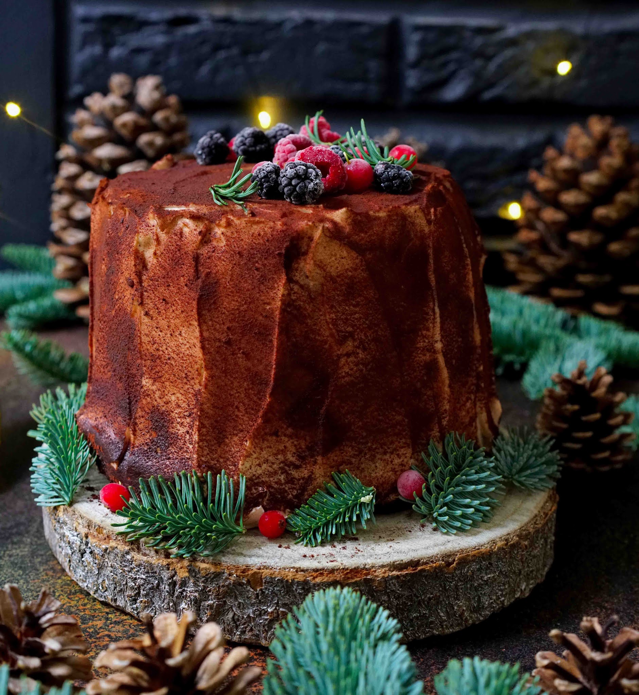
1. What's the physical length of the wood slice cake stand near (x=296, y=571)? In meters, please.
approx. 0.190 m
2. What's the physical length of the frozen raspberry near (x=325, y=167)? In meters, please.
approx. 0.022 m
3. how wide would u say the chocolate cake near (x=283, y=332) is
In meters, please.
approx. 0.161 m
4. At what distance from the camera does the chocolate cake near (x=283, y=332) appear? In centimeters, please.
approx. 49.9 cm
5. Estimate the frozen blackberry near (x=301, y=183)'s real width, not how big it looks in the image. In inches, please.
approx. 0.7 in
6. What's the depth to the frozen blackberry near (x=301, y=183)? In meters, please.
approx. 0.503 m
